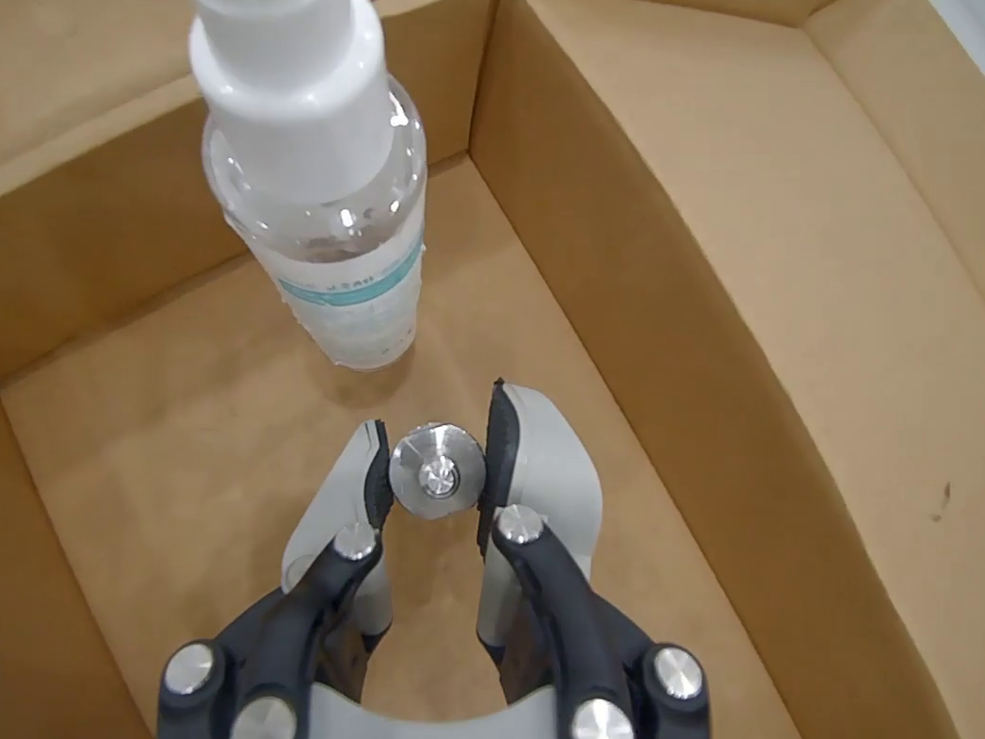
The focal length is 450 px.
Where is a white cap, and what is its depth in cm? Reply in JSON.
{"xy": [286, 45], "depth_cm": 5.2}
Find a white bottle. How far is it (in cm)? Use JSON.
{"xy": [312, 145], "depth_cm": 6.5}
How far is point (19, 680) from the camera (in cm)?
11.7
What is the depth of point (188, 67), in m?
0.181
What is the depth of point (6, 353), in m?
0.151
